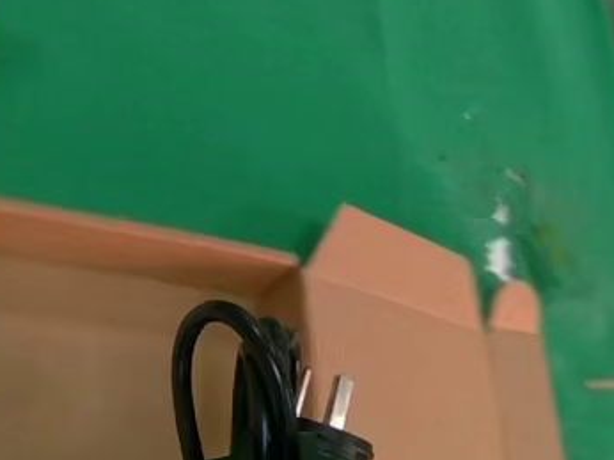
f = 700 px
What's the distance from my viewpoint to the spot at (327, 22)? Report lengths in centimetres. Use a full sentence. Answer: The spot at (327, 22) is at a depth of 53.7 cm.
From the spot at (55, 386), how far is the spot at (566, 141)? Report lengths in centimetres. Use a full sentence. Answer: The segment joining the spot at (55, 386) and the spot at (566, 141) has a length of 48.3 cm.
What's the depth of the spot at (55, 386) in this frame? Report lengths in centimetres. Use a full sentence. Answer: From the lens, the spot at (55, 386) is about 33.6 cm away.
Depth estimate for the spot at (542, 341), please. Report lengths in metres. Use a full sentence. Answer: The spot at (542, 341) appears at a camera distance of 0.514 m.
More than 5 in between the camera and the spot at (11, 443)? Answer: Yes.
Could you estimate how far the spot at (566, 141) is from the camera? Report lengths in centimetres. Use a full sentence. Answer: From the viewpoint of this photo, the spot at (566, 141) is 63.0 cm away.
